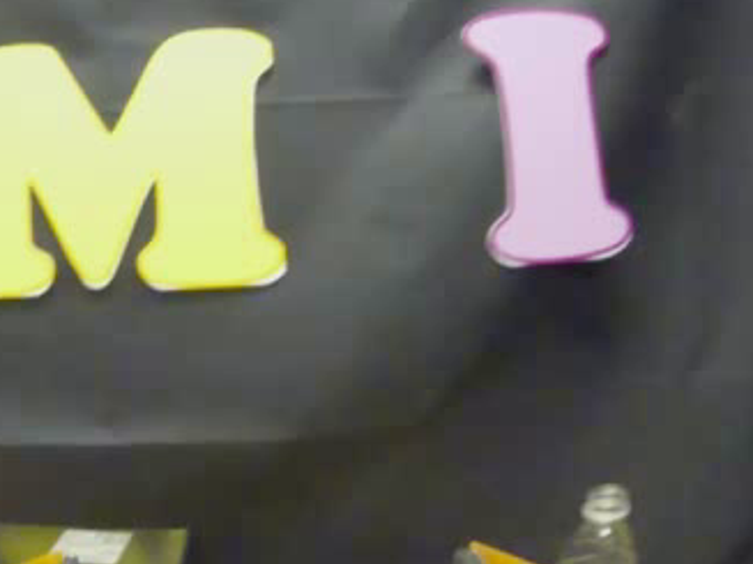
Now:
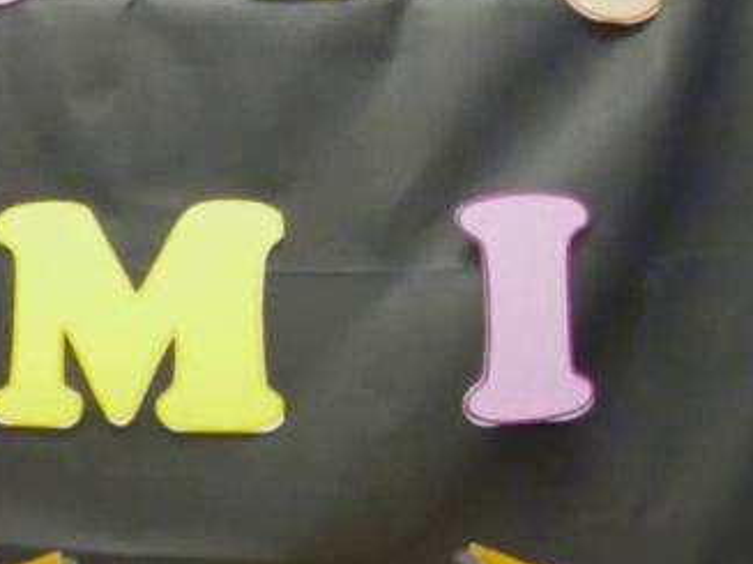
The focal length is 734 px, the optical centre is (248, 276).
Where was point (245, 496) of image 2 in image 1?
[246, 364]
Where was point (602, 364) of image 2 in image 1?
[635, 198]
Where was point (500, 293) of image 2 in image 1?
[519, 117]
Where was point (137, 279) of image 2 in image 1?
[110, 119]
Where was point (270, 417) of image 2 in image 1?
[270, 267]
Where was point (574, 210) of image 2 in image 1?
[589, 30]
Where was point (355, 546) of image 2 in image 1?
[379, 419]
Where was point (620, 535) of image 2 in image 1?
[670, 398]
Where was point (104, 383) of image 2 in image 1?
[78, 240]
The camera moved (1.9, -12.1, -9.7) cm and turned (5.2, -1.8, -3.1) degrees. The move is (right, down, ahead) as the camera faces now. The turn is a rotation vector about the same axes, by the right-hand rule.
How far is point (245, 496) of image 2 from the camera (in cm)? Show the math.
Match in image 1: (246, 364)
Lens distortion: too large to triangulate
Depth by eye ≈ 80.6 cm
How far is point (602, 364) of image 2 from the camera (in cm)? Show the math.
Match in image 1: (635, 198)
Lens distortion: too large to triangulate
Depth by eye ≈ 79.5 cm
